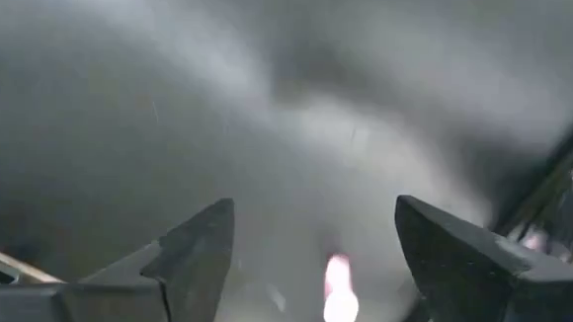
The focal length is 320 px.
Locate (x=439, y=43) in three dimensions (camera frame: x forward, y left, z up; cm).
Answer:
(25.7, -12.4, 9.5)

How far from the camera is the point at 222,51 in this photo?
0.286 metres

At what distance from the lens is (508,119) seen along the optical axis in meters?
0.265

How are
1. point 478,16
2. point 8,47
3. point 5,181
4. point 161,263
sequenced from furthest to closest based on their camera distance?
1. point 5,181
2. point 8,47
3. point 478,16
4. point 161,263

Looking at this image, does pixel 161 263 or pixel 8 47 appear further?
pixel 8 47

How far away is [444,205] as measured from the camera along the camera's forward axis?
295 millimetres

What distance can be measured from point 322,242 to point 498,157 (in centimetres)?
17.9

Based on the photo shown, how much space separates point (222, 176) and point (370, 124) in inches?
5.96

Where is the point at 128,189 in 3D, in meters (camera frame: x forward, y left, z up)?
(0.344, 0.167, -0.030)

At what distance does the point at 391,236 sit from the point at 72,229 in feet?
1.159

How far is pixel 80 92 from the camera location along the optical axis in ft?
1.039

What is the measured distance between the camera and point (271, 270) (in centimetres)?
34.7

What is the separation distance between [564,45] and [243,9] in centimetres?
25.8

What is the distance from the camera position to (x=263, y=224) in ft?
1.089

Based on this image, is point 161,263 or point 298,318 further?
point 298,318

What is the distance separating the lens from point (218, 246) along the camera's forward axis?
0.088 m

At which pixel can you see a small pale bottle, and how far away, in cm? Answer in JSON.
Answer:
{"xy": [339, 291], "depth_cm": 28.5}

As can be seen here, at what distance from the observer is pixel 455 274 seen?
75 millimetres
